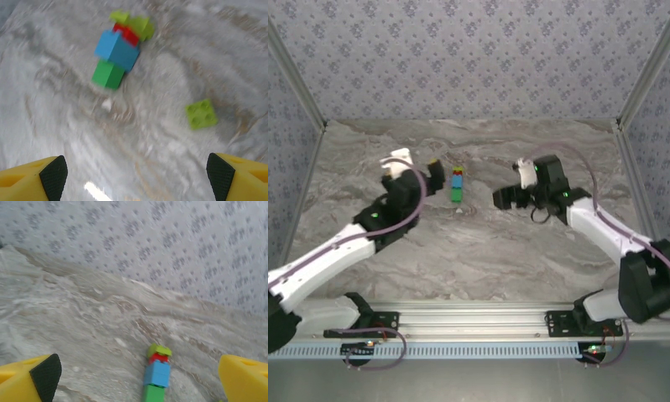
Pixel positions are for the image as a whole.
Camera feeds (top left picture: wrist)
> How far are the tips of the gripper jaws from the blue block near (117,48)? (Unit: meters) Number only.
0.18
